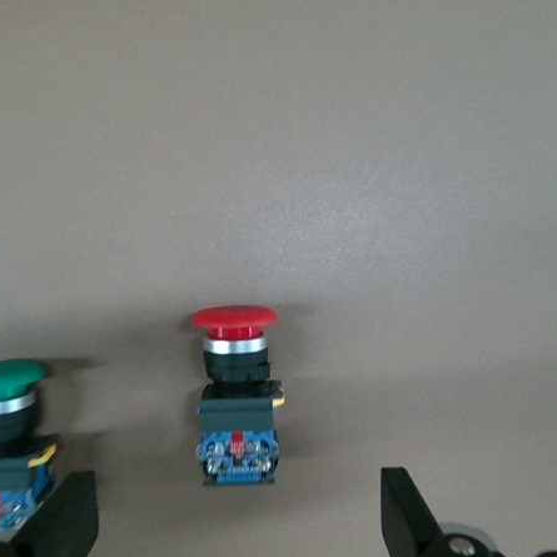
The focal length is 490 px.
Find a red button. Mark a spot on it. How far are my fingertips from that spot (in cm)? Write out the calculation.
Where the fingertips would meet: at (238, 478), depth ≈ 16.4 cm
Red button: at (235, 322), depth ≈ 21.8 cm
Forward = object depth - fingertip depth = 21.8 - 16.4 = 5.4 cm
Right of the fingertips ≈ -0.5 cm
Down from the fingertips ≈ -5.1 cm
Total distance = √(forward² + right² + down²) = √(5.4² + (-0.5)² + (-5.1)²) = 7.4 cm
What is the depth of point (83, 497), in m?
0.14
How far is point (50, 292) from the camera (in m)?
0.24
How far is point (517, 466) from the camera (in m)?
0.25
